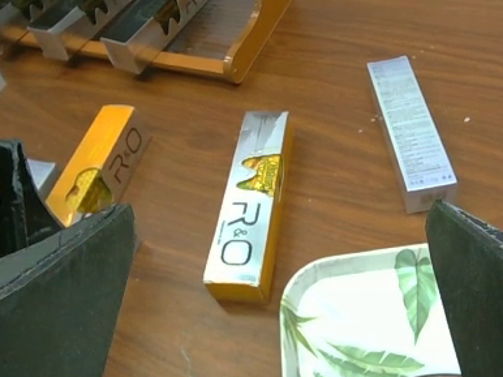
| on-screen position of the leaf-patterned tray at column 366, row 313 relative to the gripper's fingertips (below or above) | below |
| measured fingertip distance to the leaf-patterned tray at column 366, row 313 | 29 centimeters |
